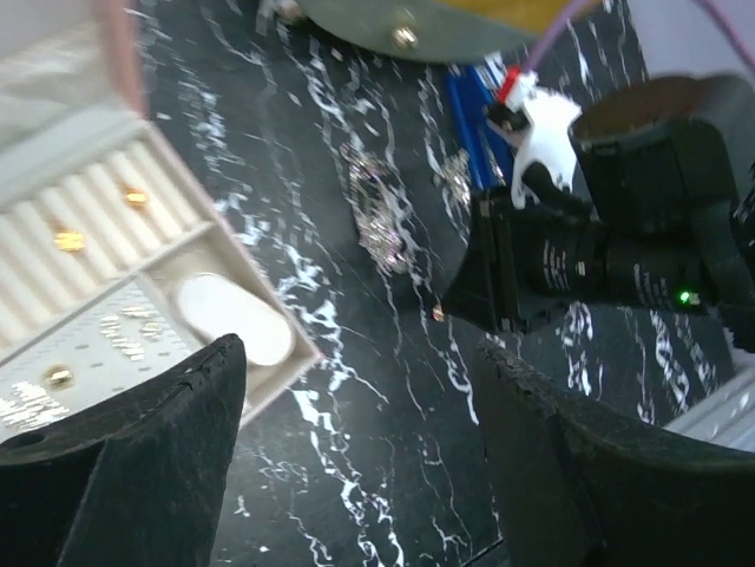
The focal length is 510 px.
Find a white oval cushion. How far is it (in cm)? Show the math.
Pixel: (222, 310)
Edges: (179, 287), (289, 354)
Size in the image = √((289 − 179)² + (354 − 287)²) = 129 px
True size ≈ 7.1 cm
Distance = focal length × true size / size in the image = 510 × 7.1 / 129 = 28.1 cm
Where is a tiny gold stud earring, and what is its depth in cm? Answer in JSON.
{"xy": [136, 195], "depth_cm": 28.1}
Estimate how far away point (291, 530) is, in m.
0.373
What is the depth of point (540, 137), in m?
0.310
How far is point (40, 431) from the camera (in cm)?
8.1
